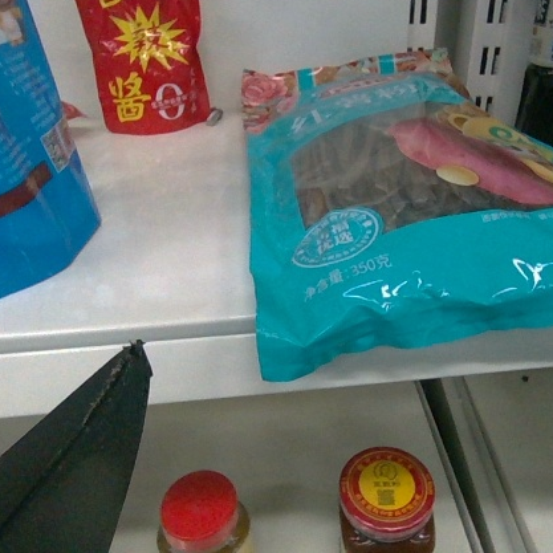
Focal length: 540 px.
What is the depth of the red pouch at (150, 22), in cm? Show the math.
True size ~ 9.4 cm
Opposite edges: (87, 39), (199, 10)
Apparent size = sqrt((199 - 87)**2 + (39 - 10)**2) = 116 px
Distance = focal length * true size / apparent size = 540 * 9.4 / 116 = 43.8 cm
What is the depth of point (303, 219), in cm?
27.2
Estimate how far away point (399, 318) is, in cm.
20.2
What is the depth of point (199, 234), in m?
0.307
